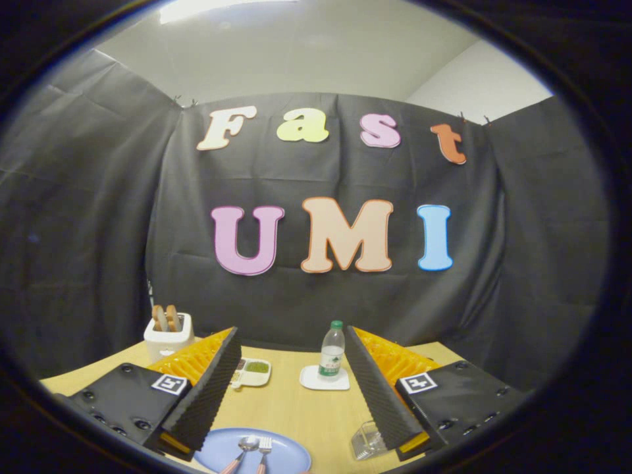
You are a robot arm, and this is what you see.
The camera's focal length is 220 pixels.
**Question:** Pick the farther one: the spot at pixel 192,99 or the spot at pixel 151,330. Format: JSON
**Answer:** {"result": "spot at pixel 192,99"}

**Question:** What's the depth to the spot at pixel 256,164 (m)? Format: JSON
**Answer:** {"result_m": 0.815}

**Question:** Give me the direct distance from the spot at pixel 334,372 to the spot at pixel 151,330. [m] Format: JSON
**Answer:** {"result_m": 0.500}

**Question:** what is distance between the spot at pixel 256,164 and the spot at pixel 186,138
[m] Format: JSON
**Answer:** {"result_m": 0.447}

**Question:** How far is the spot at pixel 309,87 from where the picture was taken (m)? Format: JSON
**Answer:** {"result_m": 1.469}

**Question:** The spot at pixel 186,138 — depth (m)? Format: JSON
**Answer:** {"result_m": 0.818}

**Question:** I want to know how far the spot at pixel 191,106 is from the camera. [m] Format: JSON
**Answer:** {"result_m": 0.851}

